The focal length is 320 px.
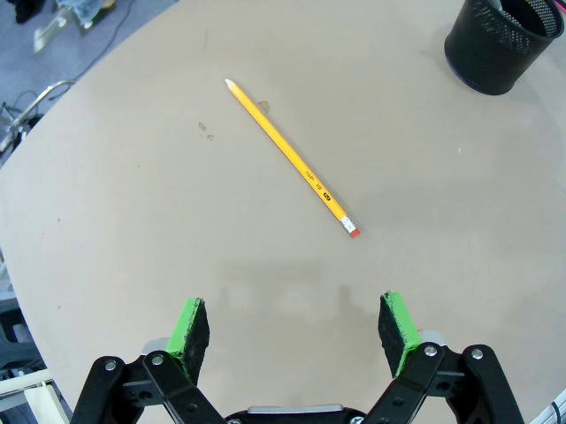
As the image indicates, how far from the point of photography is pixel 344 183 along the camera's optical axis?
0.248 meters

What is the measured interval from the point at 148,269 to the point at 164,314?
4.1 cm

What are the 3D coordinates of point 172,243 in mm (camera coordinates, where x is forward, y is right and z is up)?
(262, -94, -23)

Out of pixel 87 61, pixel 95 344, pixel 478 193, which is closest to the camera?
pixel 478 193

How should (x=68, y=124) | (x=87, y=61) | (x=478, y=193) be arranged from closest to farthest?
1. (x=478, y=193)
2. (x=68, y=124)
3. (x=87, y=61)

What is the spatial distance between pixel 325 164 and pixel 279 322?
0.130 metres

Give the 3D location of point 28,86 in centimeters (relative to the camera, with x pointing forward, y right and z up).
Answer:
(140.5, -156.5, 80.6)

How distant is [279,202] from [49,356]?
311mm

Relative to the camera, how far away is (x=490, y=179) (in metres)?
0.230

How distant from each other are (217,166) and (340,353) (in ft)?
0.601

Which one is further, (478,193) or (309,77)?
(309,77)

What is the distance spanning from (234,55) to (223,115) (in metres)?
0.065

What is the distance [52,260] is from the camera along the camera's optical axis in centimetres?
28.1

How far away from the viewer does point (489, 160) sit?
232 millimetres

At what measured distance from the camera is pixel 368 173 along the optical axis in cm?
24.6

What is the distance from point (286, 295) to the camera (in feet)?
0.799

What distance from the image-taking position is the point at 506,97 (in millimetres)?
235

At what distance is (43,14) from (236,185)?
2.581m

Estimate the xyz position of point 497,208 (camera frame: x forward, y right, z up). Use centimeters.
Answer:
(22.6, 18.0, 0.7)

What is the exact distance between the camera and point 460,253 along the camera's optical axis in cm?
22.8

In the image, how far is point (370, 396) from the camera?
22.4 cm

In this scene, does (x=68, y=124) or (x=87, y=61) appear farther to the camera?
(x=87, y=61)

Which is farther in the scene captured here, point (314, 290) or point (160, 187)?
point (160, 187)
